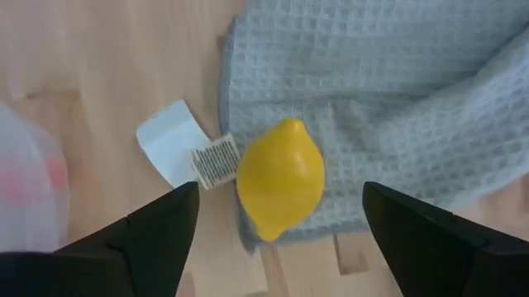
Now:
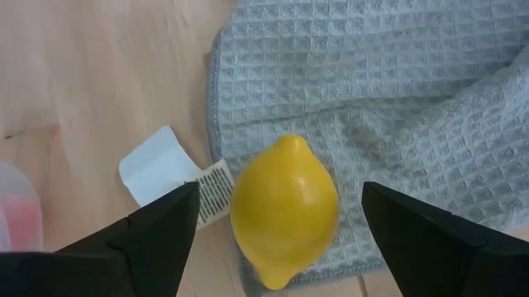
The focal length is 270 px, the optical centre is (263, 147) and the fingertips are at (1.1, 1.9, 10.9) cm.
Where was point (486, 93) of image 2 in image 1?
[451, 98]
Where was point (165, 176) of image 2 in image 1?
[178, 144]
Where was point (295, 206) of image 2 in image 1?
[291, 180]
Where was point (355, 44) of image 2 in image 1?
[352, 44]
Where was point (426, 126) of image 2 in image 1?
[402, 120]
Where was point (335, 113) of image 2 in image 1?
[329, 101]
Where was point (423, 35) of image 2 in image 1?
[411, 42]
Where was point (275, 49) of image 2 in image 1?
[284, 41]
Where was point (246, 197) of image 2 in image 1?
[250, 170]
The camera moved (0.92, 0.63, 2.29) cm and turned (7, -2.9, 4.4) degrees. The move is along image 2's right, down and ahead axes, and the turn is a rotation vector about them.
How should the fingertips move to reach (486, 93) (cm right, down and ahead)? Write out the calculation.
Match in image 1: (451, 98)
Lens distortion: small
With the camera's turn undone = (451, 98) rotated by (-7, 2.9, -4.4) degrees = (465, 115)
Shift in y = 115 − 93 = 22 px
Pixels from centre = 115 − 147 = -32 px
Depth = (focal length × move down − pixels from centre × move ahead) / shift = (270 × 0.63 − (-32) × 2.29) / 22 = (170.1 − (-73.28)) / 22 = 243.38 / 22 = 11.1 cm
Right of the camera = (x − centre x) × depth / focal length = (486 − 263) × 11.1 / 270 = 9.2 cm
Down from the camera = (y − centre y) × depth / focal length = (93 − 147) × 11.1 / 270 = -2.2 cm
From the fingertips = (right, down, depth) − fingertips = (9.2, -2.2, 11.1) − (1.1, 1.9, 10.9) = (8.1, -4.1, 0.2) cm
Between the fingers? no
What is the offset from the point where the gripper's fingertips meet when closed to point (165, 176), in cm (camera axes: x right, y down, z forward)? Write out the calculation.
Match in image 1: (178, 144)
Lens distortion: small
With the camera's turn undone = (178, 144) rotated by (-7, 2.9, -4.4) degrees = (194, 183)
Shift in x = 194 − 165 = 29 px
Pixels from centre = 194 − 263 = -69 px
Depth = (focal length × move right − pixels from centre × move ahead) / shift = (270 × 0.92 − (-69) × 2.29) / 29 = (248.4 − (-158.01)) / 29 = 406.41 / 29 = 14.0 cm
Right of the camera = (x − centre x) × depth / focal length = (165 − 263) × 14.0 / 270 = -5.1 cm
Down from the camera = (y − centre y) × depth / focal length = (176 − 147) × 14.0 / 270 = 1.5 cm
From the fingertips = (right, down, depth) − fingertips = (-5.1, 1.5, 14.0) − (1.1, 1.9, 10.9) = (-6.2, -0.4, 3.1) cm
Between the fingers? no
